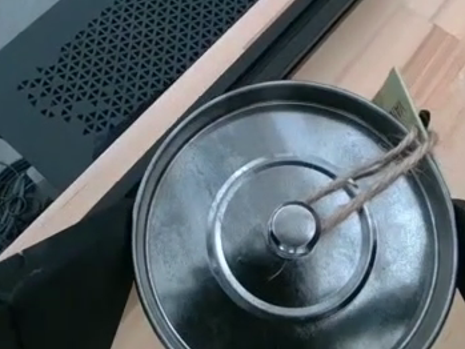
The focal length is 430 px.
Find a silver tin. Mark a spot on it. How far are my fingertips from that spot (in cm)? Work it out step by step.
Where the fingertips would meet: pixel (295, 223), depth ~ 11.0 cm
Silver tin: pixel (285, 303), depth ~ 9.4 cm
Forward = object depth - fingertip depth = 9.4 - 11.0 = -1.6 cm
Right of the fingertips ~ -0.3 cm
Down from the fingertips ~ 1.5 cm
Total distance = sqrt(forward**2 + right**2 + down**2) = sqrt((-1.6)**2 + (-0.3)**2 + 1.5**2) = 2.2 cm
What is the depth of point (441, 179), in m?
0.102
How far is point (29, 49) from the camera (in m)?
0.403
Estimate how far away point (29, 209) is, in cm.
97.9
